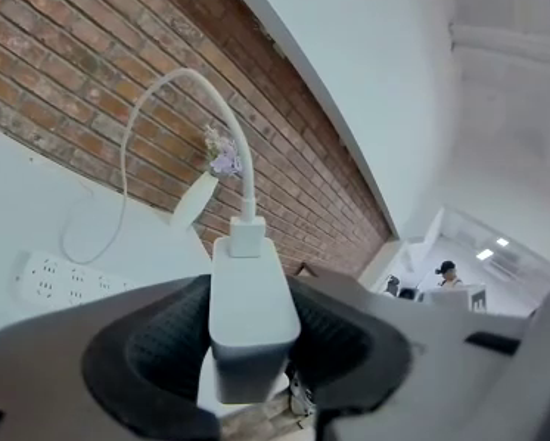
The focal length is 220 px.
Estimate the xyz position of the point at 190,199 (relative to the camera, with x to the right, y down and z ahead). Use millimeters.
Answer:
(-256, -57, 650)

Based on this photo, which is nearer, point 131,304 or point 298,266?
point 131,304

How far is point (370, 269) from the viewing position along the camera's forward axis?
9.175 ft

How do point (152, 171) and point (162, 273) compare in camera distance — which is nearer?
point (162, 273)

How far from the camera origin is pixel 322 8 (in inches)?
19.12

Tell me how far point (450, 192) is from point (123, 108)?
3.305 m

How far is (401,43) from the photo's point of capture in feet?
2.668

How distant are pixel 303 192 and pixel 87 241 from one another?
0.953 metres

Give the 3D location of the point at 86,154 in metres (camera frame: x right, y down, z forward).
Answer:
(-0.513, -0.157, 0.461)

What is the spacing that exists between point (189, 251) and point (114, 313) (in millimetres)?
613

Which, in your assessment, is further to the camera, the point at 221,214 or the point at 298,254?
the point at 298,254

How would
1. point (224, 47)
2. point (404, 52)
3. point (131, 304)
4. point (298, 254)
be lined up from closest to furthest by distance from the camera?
1. point (131, 304)
2. point (224, 47)
3. point (404, 52)
4. point (298, 254)

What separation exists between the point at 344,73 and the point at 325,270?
1475 millimetres

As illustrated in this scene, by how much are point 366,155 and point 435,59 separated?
39.33 inches

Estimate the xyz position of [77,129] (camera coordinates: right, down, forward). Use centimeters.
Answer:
(-51.4, -21.3, 41.2)

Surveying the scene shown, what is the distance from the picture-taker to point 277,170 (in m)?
0.944

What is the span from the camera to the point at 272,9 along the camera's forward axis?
417 millimetres

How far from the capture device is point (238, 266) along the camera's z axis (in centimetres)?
10.9

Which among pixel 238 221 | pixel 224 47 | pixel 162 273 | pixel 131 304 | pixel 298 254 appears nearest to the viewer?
pixel 131 304

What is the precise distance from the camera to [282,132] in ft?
2.754

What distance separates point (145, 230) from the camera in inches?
21.59

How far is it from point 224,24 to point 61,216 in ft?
2.182

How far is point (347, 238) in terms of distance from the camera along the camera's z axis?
1.861 meters
